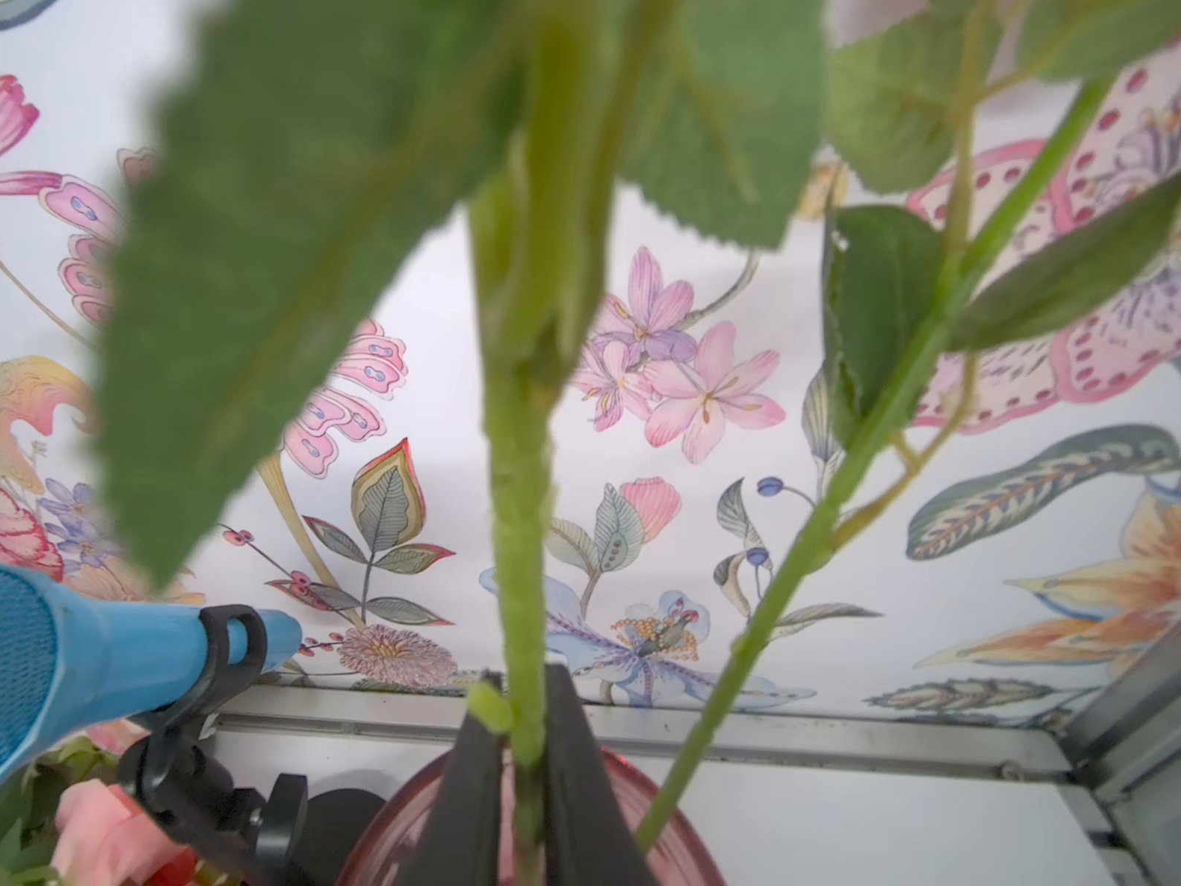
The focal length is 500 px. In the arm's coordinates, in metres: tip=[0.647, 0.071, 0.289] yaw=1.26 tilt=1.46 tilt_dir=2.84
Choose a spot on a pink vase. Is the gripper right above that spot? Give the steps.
Pink vase: at (678, 859)
Where the gripper would land: (520, 707)
Gap right in the picture: about 0.033 m
Gap up in the picture: about -0.006 m
Picture right, in the arm's axes = (cos(yaw), sin(yaw)) = (cos(1.26), sin(1.26)) = (0.306, 0.952)
Picture up, in the arm's axes = (-sin(yaw), cos(yaw)) = (-0.952, 0.306)
Move = gap right * picture right + gap up * picture up = 0.033 * (0.306, 0.952) + (-0.006) * (-0.952, 0.306) = (0.016, 0.030) m
New position = tip + move = (0.647, 0.071) + (0.016, 0.030) = (0.663, 0.101) m
Length of the move = sqrt(0.016^2 + 0.030^2) = 0.034 m
Lined up (within 0.02 m)? 0.034 >= 0.02, so no
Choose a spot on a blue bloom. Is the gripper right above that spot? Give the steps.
Blue bloom: at (659, 635)
Where the gripper would land: (520, 707)
Gap right in the picture: about 0.072 m
Gap up in the picture: about 0.146 m
Picture right, in the arm's axes = (cos(yaw), sin(yaw)) = (cos(1.26), sin(1.26)) = (0.306, 0.952)
Picture up, in the arm's axes = (-sin(yaw), cos(yaw)) = (-0.952, 0.306)
Move = gap right * picture right + gap up * picture up = 0.072 * (0.306, 0.952) + 0.146 * (-0.952, 0.306) = (-0.117, 0.113) m
New position = tip + move = (0.647, 0.071) + (-0.117, 0.113) = (0.530, 0.184) m
Length of the move = sqrt((-0.117)^2 + 0.113^2) = 0.163 m
Lined up (within 0.02 m)? 0.163 >= 0.02, so no
